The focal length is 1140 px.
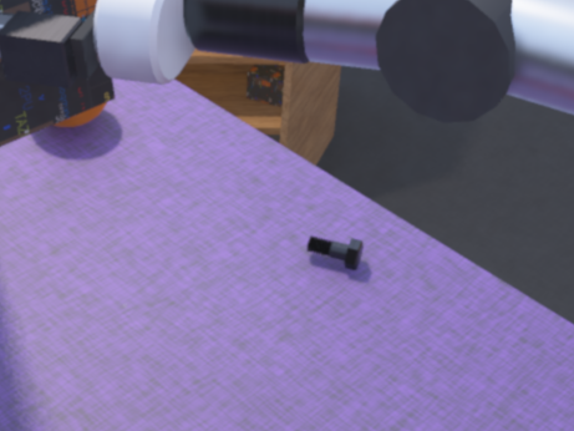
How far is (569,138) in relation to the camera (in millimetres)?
2615

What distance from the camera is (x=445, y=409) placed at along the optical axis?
2.259 feet

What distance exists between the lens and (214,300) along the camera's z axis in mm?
750

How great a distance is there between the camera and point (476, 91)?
482 millimetres

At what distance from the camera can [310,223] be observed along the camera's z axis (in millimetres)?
819

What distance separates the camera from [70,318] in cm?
72.9

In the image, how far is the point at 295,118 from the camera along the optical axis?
7.194 ft

